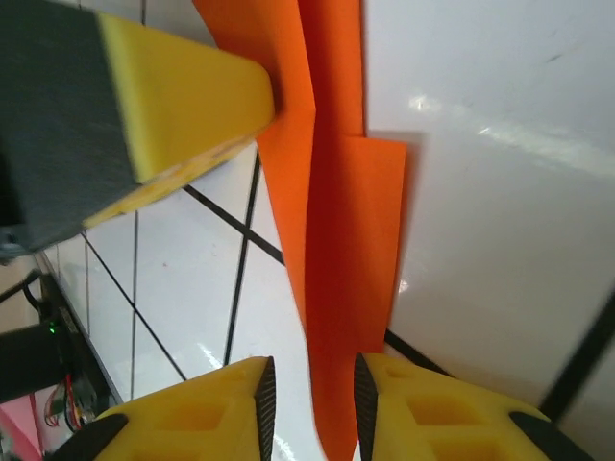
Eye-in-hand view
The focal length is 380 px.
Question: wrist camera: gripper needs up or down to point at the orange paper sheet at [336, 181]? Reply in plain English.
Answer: That's a move up.

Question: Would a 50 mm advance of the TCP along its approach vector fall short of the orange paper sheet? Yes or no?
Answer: no

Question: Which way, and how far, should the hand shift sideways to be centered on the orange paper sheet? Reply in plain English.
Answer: 5 mm right, roughly.

